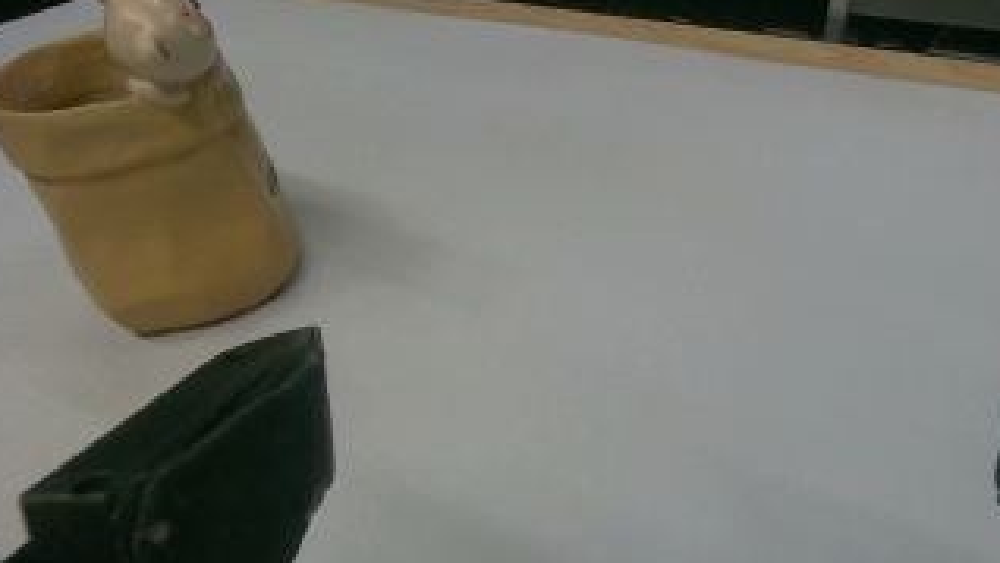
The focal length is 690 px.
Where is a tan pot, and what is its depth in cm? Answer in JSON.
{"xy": [152, 174], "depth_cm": 20.0}
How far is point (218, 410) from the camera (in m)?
0.066
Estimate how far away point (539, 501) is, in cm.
17.7
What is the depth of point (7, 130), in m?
0.187
